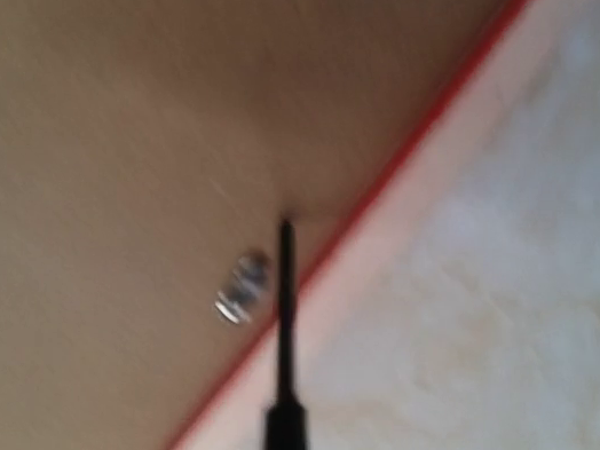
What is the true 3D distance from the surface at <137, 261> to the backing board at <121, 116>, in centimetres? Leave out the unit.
4.3

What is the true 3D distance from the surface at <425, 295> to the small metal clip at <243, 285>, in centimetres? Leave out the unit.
6.8

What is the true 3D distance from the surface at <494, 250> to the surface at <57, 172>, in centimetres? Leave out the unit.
14.6

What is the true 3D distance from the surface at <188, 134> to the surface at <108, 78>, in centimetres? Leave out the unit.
2.6

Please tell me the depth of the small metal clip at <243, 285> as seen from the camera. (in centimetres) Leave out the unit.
17.6

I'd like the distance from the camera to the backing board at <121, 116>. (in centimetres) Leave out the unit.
14.9

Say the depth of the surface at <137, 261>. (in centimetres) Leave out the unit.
16.6

